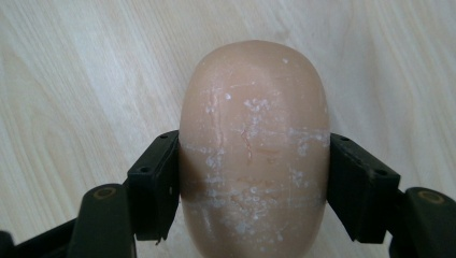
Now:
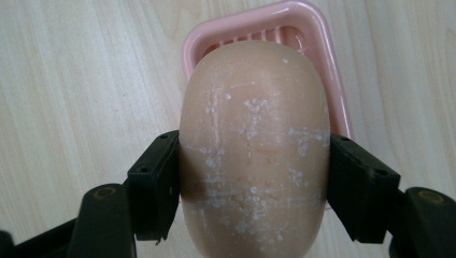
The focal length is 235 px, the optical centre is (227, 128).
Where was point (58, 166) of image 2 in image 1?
out of view
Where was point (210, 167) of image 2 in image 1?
moved
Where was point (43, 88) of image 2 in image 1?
out of view
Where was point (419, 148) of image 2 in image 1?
out of view
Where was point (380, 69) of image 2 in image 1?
out of view
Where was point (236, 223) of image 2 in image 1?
moved
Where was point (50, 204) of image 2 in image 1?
[74, 13]
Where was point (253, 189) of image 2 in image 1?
moved
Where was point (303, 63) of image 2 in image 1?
moved
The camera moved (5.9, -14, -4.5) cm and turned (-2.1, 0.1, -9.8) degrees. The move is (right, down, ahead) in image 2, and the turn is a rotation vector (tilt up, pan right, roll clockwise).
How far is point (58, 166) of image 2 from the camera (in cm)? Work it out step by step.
Same point in image 1: out of view, so can't triangulate
Estimated depth ~ 17.1 cm
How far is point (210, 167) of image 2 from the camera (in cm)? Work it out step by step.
Same point in image 1: it moved, so can't triangulate
Estimated depth ~ 7.4 cm
